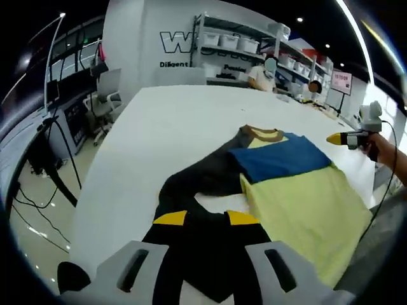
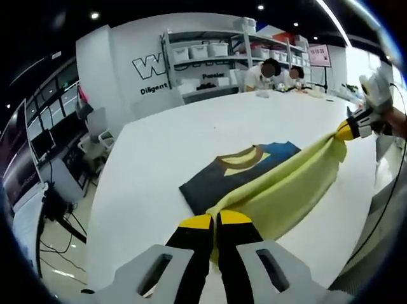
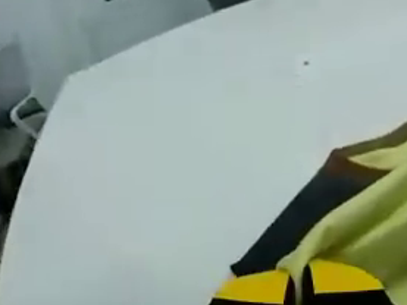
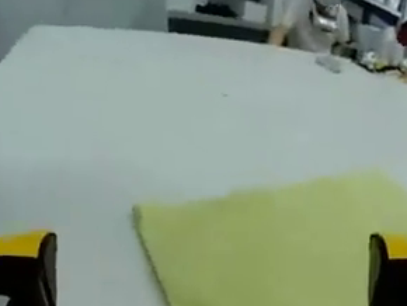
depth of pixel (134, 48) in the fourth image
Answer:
79.3 centimetres.
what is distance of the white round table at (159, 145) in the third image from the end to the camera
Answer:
48.5 centimetres.
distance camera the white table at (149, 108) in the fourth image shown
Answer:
48.4 centimetres.
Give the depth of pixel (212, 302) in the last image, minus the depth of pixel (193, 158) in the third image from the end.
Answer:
-16.6 centimetres.
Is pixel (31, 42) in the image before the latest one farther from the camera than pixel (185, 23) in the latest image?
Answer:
No.
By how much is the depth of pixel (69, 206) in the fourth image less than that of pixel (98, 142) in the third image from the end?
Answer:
133.1 centimetres.
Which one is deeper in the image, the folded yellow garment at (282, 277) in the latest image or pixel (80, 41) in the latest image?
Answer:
Pixel (80, 41) in the latest image.
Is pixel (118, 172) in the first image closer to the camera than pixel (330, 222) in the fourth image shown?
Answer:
Yes.
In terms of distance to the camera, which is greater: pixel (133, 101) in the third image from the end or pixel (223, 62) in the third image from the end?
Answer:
Pixel (223, 62) in the third image from the end.
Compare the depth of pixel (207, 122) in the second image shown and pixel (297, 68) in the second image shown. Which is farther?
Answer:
Pixel (297, 68) in the second image shown.
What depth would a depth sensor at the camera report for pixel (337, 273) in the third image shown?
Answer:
9.3 centimetres.
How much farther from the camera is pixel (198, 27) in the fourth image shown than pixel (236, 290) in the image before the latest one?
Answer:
238.0 centimetres.
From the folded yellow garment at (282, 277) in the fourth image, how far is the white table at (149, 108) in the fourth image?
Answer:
34.1 centimetres.
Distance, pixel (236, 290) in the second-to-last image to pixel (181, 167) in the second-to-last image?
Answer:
23.9 centimetres.
